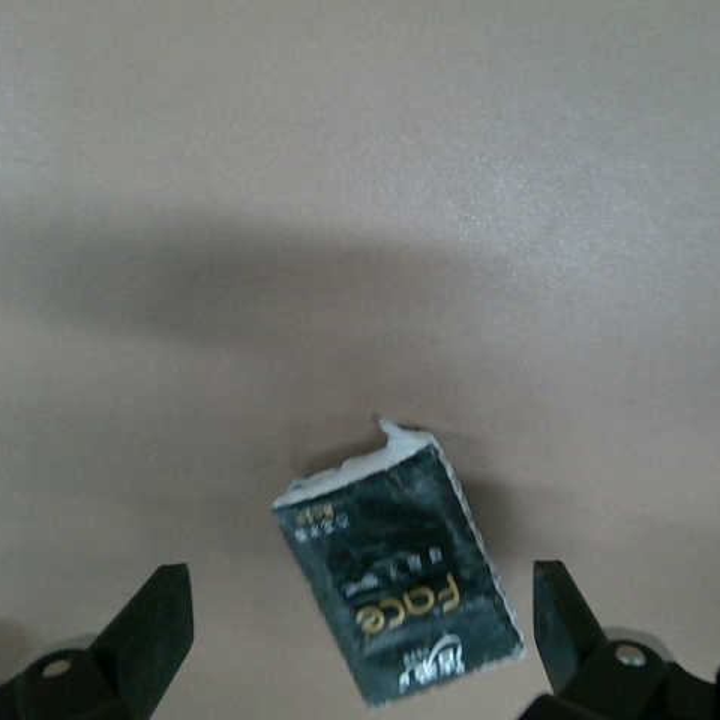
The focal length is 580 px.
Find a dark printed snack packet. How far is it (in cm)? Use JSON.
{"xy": [383, 536], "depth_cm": 16.1}
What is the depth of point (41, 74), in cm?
16.8
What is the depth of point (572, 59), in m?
0.17
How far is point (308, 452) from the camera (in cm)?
19.0
